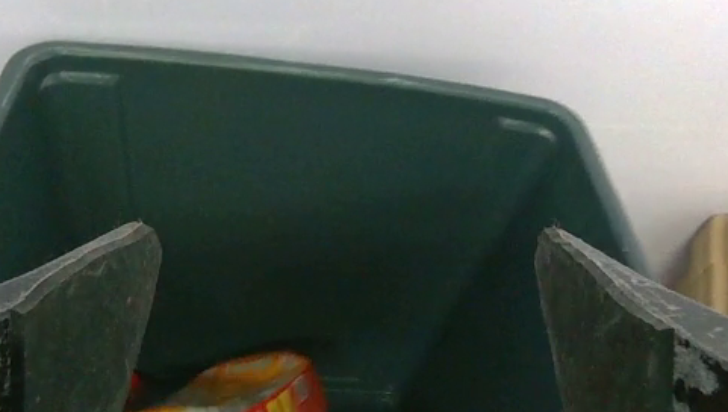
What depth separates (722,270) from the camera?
55.0 centimetres

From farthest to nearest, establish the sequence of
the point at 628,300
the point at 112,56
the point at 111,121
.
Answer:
the point at 111,121 → the point at 112,56 → the point at 628,300

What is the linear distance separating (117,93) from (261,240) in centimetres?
13.9

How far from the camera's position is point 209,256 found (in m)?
0.444

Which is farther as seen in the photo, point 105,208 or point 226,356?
point 226,356

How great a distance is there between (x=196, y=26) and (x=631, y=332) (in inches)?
12.28

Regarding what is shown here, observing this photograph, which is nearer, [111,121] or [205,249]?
[111,121]

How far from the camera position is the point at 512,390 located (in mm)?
414

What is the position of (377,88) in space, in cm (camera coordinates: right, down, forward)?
(0.8, -6.6, 36.5)

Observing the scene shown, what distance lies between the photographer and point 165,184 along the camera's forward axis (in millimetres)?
395

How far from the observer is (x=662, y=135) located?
0.493m

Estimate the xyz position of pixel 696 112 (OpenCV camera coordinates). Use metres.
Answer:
(0.249, -0.070, 0.480)

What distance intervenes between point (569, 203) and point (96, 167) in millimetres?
273

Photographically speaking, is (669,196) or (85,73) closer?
(85,73)

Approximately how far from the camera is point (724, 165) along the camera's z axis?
0.536 metres

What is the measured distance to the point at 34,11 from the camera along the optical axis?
32.7cm

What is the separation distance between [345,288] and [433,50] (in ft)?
0.615

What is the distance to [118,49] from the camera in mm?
338

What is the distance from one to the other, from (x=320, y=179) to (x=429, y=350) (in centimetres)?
20.2

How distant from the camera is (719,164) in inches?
21.07

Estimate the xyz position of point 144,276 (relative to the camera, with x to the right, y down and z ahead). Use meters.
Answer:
(-0.047, 0.015, 0.143)

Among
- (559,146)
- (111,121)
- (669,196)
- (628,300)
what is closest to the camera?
(628,300)

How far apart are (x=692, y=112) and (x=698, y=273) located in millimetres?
169
